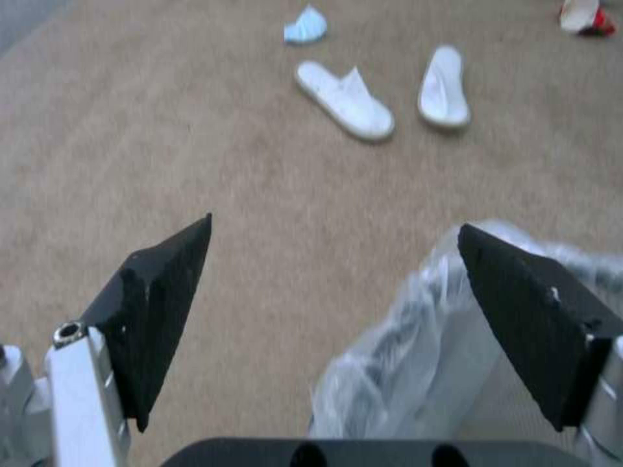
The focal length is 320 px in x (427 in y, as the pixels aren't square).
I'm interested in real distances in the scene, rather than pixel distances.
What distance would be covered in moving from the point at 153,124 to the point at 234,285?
36.5 cm

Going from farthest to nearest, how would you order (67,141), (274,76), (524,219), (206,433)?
(274,76)
(67,141)
(524,219)
(206,433)

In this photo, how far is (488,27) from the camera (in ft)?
2.953

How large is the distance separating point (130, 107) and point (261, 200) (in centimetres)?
37.1

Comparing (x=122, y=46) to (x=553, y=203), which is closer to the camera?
(x=553, y=203)

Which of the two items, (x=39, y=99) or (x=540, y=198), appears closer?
(x=540, y=198)

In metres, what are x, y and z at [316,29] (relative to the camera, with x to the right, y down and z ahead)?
(0.008, -0.414, 0.832)

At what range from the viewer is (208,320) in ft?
1.415

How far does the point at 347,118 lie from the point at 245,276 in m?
0.326

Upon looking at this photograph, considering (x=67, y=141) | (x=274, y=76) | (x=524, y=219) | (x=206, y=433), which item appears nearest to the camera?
(x=206, y=433)

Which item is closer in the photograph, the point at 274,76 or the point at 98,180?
the point at 98,180

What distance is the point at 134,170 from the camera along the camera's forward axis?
57.7cm

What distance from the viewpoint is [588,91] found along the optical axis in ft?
2.423

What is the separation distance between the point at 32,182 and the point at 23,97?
25.0cm

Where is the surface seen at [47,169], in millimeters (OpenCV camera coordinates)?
(-493, -95, 573)

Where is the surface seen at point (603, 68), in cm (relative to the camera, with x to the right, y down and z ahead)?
(73.1, -32.2, 79.2)

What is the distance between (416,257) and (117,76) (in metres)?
0.741

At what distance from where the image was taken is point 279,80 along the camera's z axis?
0.738m

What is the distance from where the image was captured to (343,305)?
17.54 inches

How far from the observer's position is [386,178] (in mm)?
577

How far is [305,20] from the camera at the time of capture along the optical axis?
842mm

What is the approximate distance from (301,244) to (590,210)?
19.88 inches

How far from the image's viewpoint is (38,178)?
0.561 metres
